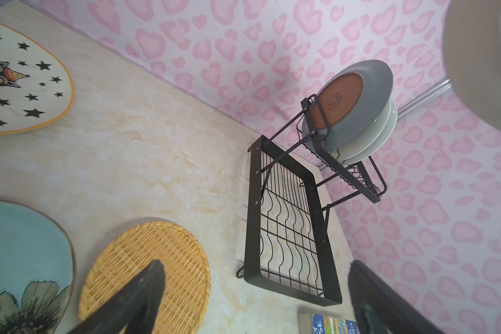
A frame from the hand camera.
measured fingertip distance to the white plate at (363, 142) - 38 centimeters
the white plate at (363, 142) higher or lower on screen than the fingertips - higher
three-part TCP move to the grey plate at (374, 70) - 25 centimeters right / 6 centimeters up / 36 centimeters forward
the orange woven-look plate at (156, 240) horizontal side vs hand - left
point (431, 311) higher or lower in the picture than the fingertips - lower
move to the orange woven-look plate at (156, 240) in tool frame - 16 centimeters left / 17 centimeters down / 18 centimeters forward
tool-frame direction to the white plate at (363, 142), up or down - down
